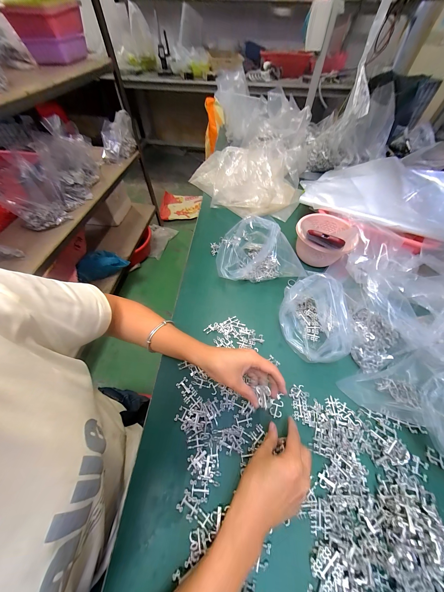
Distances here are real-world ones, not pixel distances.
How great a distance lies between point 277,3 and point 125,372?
2.57 metres

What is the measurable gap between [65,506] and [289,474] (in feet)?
0.72

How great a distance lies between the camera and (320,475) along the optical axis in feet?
0.96

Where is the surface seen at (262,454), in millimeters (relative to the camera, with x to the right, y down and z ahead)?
(51, 201, 249)

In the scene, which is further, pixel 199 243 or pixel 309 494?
pixel 199 243

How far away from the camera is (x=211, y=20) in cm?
149.5

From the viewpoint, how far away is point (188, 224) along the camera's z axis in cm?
176.5

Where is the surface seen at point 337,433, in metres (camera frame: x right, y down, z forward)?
(0.186, 0.222, 0.317)

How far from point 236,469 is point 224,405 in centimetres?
8.6

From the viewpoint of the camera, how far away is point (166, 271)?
1507 millimetres

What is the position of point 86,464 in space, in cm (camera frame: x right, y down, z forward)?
(-13.2, 16.4, 19.1)

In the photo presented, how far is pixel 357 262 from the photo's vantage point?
428mm

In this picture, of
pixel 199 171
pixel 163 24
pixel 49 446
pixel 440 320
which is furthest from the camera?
pixel 163 24

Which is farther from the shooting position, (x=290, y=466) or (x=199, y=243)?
(x=199, y=243)

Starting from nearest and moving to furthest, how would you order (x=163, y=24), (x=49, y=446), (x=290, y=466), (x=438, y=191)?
(x=49, y=446) < (x=290, y=466) < (x=438, y=191) < (x=163, y=24)

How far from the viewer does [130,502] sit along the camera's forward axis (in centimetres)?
27.8

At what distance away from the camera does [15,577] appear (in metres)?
0.14

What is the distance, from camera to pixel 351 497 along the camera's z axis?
0.882 feet

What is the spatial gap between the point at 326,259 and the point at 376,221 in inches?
6.21

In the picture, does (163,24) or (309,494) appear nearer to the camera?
(309,494)

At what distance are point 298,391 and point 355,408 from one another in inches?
3.96

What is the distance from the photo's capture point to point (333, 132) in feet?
2.37

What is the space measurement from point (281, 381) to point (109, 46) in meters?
1.77
